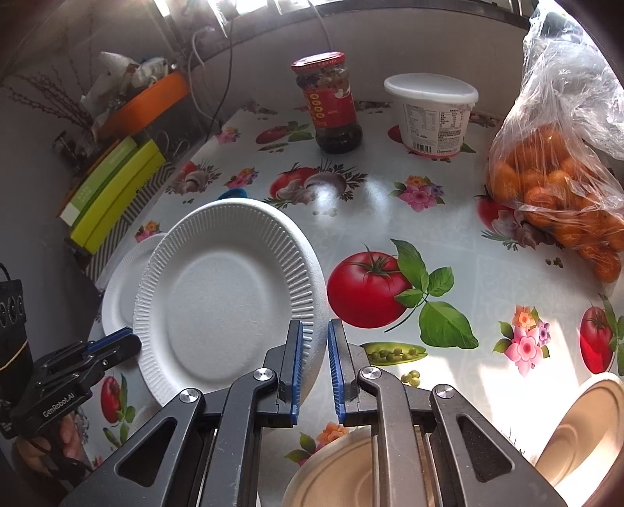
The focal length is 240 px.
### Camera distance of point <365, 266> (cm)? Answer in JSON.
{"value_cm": 20.0}

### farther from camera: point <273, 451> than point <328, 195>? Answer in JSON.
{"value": false}

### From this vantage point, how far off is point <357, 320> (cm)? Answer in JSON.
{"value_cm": 17.8}

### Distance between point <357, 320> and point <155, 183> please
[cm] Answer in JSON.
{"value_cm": 52.0}

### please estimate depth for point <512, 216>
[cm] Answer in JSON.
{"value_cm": 18.0}

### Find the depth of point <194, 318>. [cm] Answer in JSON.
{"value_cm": 16.1}

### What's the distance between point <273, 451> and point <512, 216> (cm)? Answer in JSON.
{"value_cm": 30.5}

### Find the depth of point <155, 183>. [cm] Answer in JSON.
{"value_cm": 43.8}

